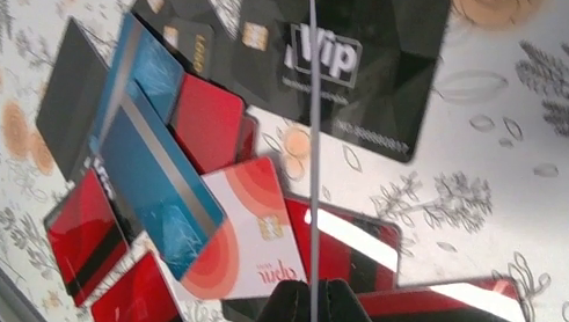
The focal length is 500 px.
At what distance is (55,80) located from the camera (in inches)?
11.84

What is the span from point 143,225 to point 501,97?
185 mm

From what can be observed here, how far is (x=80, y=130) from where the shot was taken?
290 millimetres

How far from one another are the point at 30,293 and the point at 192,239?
0.208m

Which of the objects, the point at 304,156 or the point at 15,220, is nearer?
the point at 304,156

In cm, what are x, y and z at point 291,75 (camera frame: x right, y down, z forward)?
(0.3, -3.2, 18.3)

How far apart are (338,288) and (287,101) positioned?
109 mm

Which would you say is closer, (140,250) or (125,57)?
(125,57)

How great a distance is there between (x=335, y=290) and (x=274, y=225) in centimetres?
11.2

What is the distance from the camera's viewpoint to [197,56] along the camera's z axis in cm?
21.4

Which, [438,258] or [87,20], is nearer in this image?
[438,258]

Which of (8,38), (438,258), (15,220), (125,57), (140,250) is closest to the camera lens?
(438,258)

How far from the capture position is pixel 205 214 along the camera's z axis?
0.730ft

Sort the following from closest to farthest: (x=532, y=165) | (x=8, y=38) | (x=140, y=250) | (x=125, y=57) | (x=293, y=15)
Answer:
(x=532, y=165)
(x=293, y=15)
(x=125, y=57)
(x=140, y=250)
(x=8, y=38)

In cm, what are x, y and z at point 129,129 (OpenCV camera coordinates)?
(-7.7, -1.6, 25.2)

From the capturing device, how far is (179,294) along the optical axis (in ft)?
0.818

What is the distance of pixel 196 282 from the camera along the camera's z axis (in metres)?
0.237

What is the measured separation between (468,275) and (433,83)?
59 millimetres

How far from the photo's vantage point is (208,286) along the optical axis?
0.232 meters

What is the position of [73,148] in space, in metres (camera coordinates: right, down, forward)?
(-0.123, -0.008, 0.298)

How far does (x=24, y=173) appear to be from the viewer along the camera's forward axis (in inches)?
13.79

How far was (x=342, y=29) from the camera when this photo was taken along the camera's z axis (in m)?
0.166
